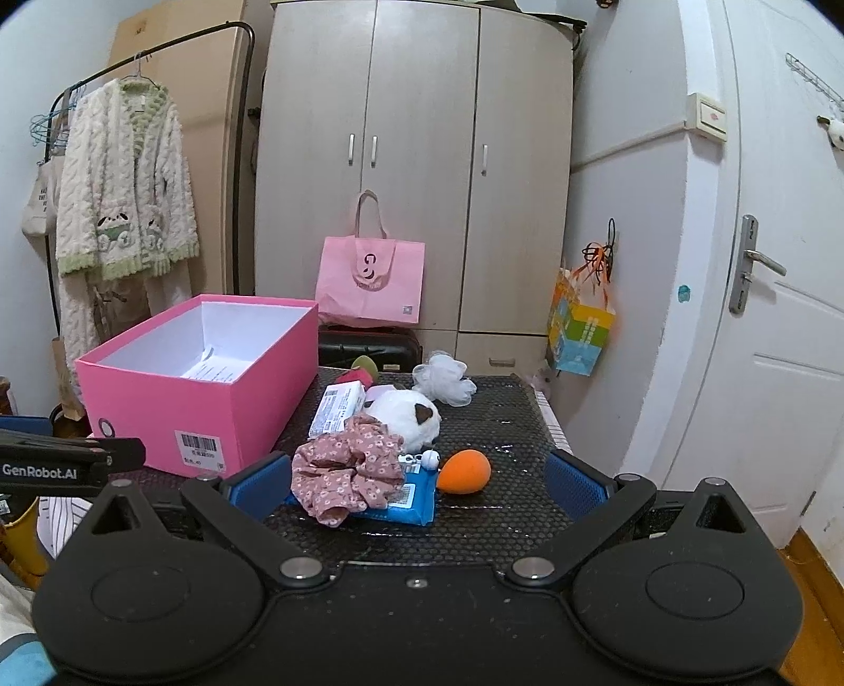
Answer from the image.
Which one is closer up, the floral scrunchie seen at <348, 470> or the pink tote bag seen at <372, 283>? The floral scrunchie
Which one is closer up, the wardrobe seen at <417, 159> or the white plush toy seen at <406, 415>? The white plush toy
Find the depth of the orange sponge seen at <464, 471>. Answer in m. About 0.35 metres
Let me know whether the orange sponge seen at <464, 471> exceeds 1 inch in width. Yes
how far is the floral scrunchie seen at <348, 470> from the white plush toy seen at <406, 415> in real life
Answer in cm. About 8 centimetres
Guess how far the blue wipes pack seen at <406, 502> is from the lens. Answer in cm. About 33 centimetres
